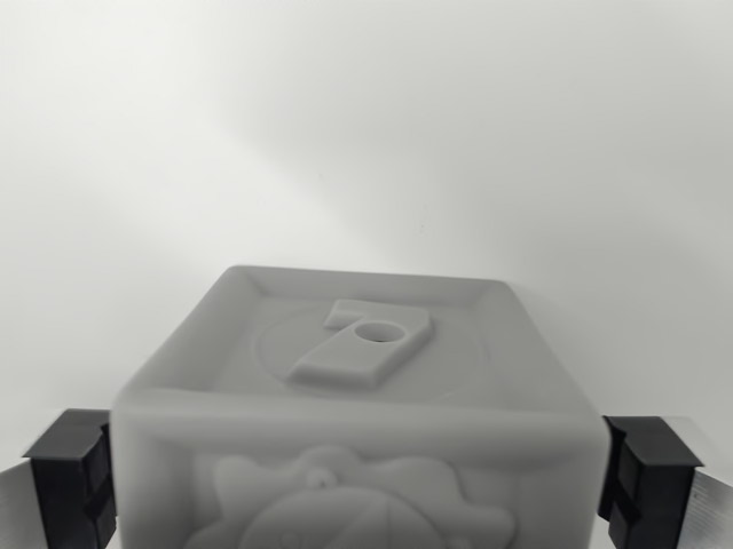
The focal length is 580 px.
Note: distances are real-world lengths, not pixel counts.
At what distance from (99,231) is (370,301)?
0.053m

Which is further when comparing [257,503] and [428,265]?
[428,265]

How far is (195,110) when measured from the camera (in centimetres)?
10.4

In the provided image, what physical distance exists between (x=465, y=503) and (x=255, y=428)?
0.027m

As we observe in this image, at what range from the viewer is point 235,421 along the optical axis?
0.066m

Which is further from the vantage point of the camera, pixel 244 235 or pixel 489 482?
pixel 244 235

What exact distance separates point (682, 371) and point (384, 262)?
2.53 inches

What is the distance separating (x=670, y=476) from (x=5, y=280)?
0.401ft

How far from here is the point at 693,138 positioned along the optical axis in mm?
106

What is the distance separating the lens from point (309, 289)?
0.361ft

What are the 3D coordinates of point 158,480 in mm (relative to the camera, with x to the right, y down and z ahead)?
(-25, 24, 68)

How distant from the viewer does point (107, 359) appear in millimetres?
118

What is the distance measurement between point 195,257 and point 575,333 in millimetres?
76

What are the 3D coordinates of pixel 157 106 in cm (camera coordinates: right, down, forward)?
(-3.9, -3.0, 10.4)

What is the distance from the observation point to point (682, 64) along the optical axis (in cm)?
10.2

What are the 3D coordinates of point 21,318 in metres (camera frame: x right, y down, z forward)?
(-0.070, 0.008, 0.115)

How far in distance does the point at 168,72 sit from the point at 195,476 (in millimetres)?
70

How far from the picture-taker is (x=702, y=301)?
11.4cm

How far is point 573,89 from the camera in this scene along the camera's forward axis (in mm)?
103

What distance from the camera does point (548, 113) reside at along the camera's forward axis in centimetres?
10.4

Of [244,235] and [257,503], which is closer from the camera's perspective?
[257,503]
